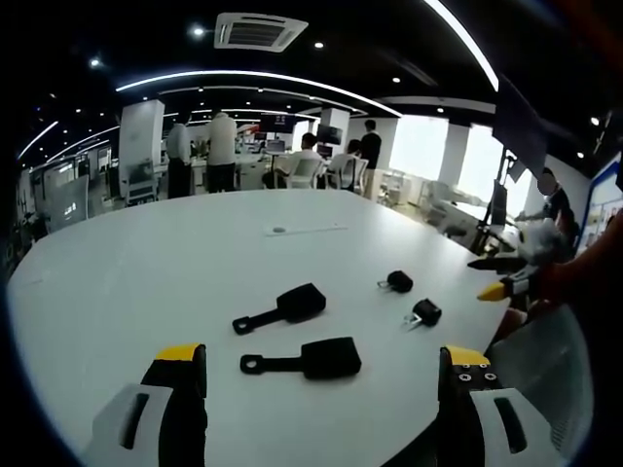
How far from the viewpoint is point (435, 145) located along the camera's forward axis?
371.9 cm

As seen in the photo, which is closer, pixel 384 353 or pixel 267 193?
pixel 384 353

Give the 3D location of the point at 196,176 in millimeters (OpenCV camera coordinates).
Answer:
(-1997, -1163, 2738)

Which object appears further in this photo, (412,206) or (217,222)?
(412,206)

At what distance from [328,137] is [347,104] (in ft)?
5.85

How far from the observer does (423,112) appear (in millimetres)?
3735

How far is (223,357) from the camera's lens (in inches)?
9.48

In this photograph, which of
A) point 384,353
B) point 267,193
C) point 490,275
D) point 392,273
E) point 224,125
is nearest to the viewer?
point 384,353

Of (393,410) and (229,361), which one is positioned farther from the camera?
(229,361)

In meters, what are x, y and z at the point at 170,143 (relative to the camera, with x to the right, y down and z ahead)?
(-1.825, -1.287, 1.779)

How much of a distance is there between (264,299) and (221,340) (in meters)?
0.12

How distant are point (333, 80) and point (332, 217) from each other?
4.89 m

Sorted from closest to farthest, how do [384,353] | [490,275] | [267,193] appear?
[384,353] → [490,275] → [267,193]

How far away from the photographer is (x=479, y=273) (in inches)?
21.47

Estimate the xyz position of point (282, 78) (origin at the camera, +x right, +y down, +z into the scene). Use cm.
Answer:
(-84.5, -383.7, 340.5)

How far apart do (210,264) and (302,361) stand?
1.044 ft

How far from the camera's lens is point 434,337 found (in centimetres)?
31.3

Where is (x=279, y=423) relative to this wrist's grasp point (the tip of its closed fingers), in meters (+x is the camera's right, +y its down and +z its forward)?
(-0.051, 0.145, 0.057)

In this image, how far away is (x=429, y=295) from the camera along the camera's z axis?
0.43m

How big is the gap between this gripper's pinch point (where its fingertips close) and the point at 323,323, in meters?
0.23

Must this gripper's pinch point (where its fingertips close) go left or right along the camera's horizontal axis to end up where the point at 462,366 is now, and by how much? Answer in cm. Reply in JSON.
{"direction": "right", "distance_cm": 6.4}

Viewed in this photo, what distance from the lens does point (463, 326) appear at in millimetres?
336

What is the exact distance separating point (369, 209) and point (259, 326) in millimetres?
839

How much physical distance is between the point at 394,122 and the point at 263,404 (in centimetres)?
602.0

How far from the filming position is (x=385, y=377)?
244 millimetres

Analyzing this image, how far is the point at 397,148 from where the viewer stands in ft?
15.17

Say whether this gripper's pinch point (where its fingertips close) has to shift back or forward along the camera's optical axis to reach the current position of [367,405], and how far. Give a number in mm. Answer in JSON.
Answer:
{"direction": "forward", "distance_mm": 88}
